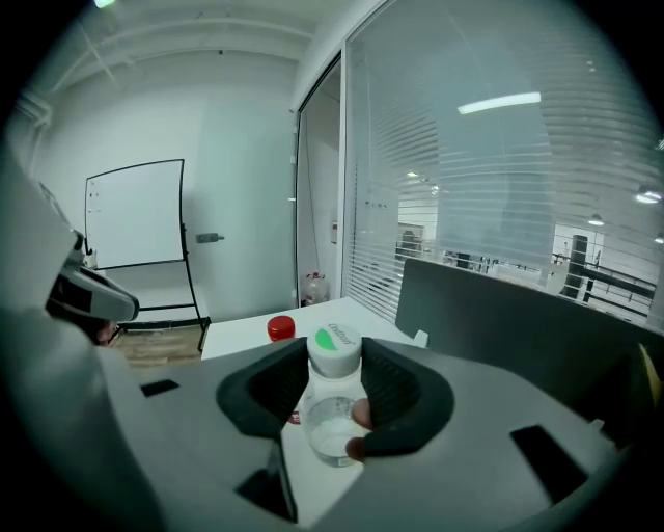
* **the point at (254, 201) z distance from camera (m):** 1.28
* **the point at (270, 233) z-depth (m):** 1.41
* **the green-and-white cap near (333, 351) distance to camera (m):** 0.09
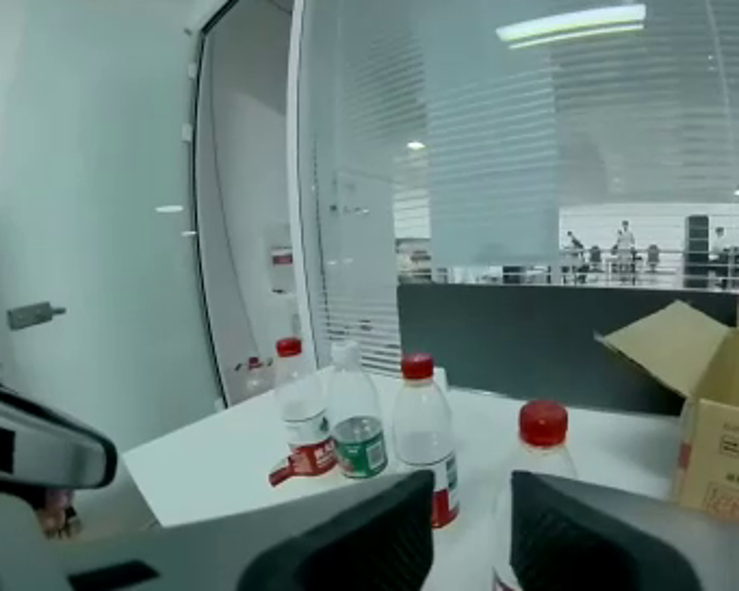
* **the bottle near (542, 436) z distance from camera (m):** 0.17
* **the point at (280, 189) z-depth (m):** 2.33
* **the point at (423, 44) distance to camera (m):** 0.71
